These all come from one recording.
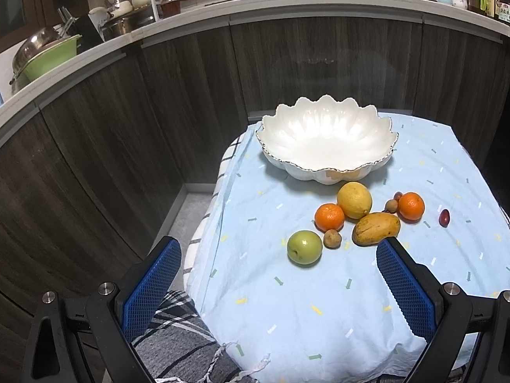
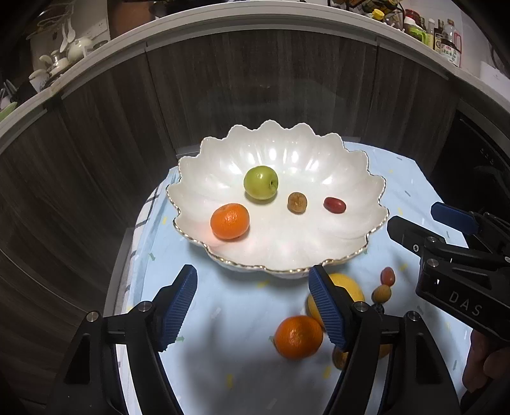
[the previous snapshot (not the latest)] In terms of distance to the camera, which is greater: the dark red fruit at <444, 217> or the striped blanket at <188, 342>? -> dark red fruit
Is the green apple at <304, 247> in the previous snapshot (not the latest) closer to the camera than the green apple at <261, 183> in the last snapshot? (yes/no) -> no
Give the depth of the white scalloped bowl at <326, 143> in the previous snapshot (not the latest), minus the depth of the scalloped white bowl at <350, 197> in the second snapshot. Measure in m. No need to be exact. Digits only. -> 0.27
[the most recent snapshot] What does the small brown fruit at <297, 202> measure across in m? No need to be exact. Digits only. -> 0.03
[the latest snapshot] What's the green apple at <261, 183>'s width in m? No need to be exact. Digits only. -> 0.05
